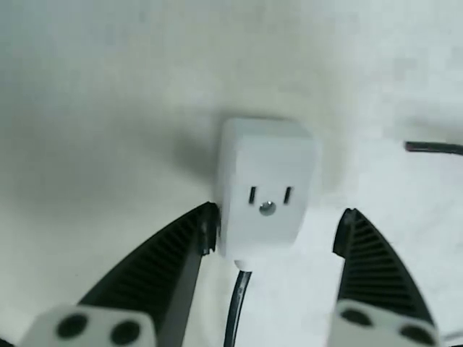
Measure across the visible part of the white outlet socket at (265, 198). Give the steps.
Actual size ≈ 5.2 cm
Edges: (262, 256), (270, 119)
Size in pixels = √((270 − 262)² + (256 − 119)²) = 137 px
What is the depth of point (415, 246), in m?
0.146
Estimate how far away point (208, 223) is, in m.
0.120
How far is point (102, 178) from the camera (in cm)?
13.7
